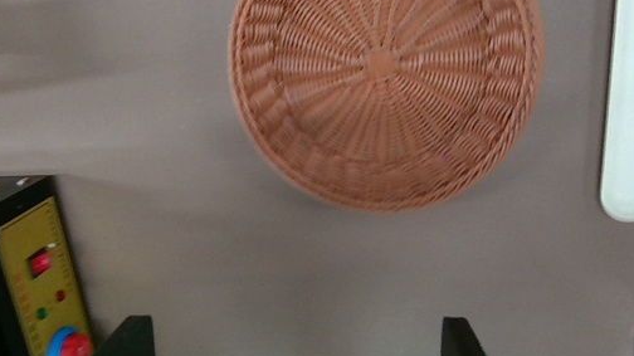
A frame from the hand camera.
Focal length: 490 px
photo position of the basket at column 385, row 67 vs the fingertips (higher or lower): higher
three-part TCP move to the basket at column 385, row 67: 6 centimeters to the right; 10 centimeters up; 36 centimeters forward
